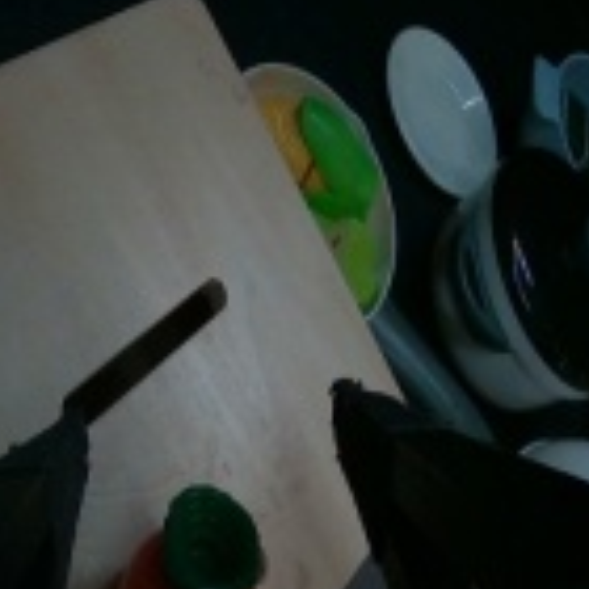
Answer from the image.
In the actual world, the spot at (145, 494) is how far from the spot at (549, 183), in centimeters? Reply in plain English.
The distance of the spot at (145, 494) from the spot at (549, 183) is about 28.3 centimeters.
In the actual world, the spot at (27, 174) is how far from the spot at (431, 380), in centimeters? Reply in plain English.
The distance of the spot at (27, 174) from the spot at (431, 380) is about 22.6 centimeters.
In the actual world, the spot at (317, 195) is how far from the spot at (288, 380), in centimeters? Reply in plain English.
The distance of the spot at (317, 195) from the spot at (288, 380) is about 14.8 centimeters.
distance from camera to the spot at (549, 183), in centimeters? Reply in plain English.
Looking through the camera, the spot at (549, 183) is about 38.4 centimeters away.
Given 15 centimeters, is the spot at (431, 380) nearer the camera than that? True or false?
False.
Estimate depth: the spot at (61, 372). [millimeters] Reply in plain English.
From where the picture was taken, the spot at (61, 372) is about 181 millimeters away.
